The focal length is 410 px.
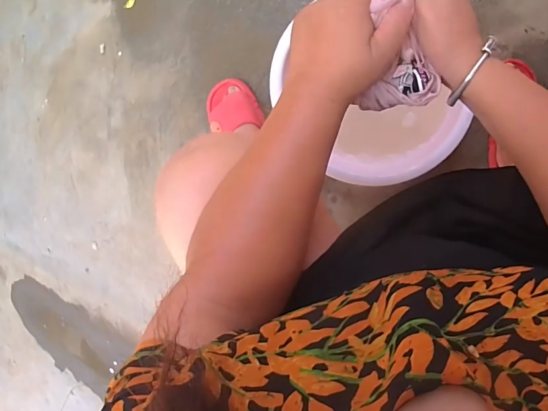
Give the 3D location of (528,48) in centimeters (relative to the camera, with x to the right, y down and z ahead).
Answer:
(51.3, -32.4, 67.6)

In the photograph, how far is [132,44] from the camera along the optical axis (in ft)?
2.81

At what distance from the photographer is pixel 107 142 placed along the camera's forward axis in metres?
0.89

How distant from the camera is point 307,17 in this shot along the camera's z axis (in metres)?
0.30

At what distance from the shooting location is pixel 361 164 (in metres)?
0.68

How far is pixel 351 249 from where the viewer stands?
16.99 inches

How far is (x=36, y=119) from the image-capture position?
94.7cm

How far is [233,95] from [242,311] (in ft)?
1.89

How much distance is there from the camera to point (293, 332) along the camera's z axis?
0.820 feet

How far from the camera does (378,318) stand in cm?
23.8

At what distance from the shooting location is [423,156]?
67.5cm

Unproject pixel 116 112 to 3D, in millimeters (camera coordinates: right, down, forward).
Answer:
(-372, -201, 876)

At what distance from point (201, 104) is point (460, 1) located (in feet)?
2.07

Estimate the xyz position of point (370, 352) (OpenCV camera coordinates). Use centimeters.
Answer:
(5.2, 8.6, 22.0)
